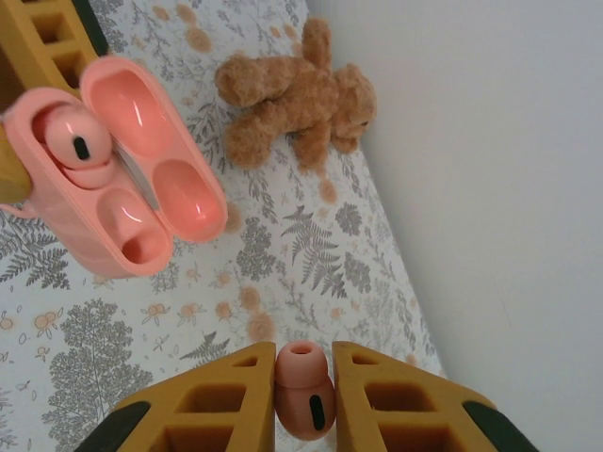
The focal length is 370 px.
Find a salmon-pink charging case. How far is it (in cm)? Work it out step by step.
Location: (118, 226)
Edge pixels: (48, 87), (156, 272)
Apparent size = √((156 − 48)² + (272 − 87)²) = 214 px
Real size ≈ 6.0 cm
Distance = focal length × real size ÷ apparent size = 370 × 6.0 ÷ 214 = 10.4 cm
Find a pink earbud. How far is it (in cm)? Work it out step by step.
Location: (76, 138)
Edge pixels: (57, 162), (105, 127)
Apparent size = √((105 − 57)² + (162 − 127)²) = 59 px
Real size ≈ 1.6 cm
Distance = focal length × real size ÷ apparent size = 370 × 1.6 ÷ 59 = 10.0 cm
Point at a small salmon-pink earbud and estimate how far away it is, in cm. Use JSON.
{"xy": [304, 393], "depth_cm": 8.4}
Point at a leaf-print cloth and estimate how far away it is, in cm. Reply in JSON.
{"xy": [304, 264], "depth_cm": 53.6}
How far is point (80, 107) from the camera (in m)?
0.101
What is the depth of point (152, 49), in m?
0.472
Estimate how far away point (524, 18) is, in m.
0.508
